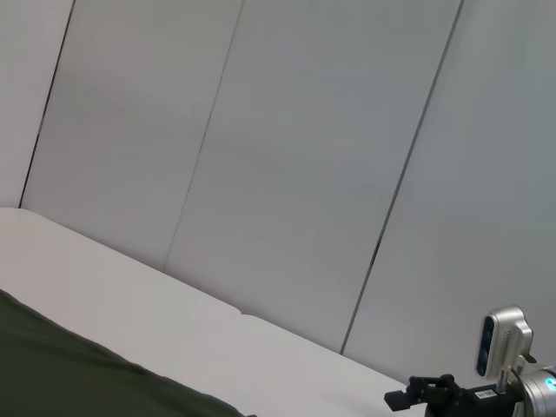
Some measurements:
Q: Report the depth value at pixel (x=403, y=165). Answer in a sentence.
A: Pixel (x=403, y=165) appears at a camera distance of 848 mm.
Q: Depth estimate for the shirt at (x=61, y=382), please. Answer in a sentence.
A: The estimated depth of the shirt at (x=61, y=382) from the camera is 525 mm.
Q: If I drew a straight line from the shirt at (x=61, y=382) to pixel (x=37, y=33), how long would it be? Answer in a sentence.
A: From the shirt at (x=61, y=382) to pixel (x=37, y=33) it is 740 mm.
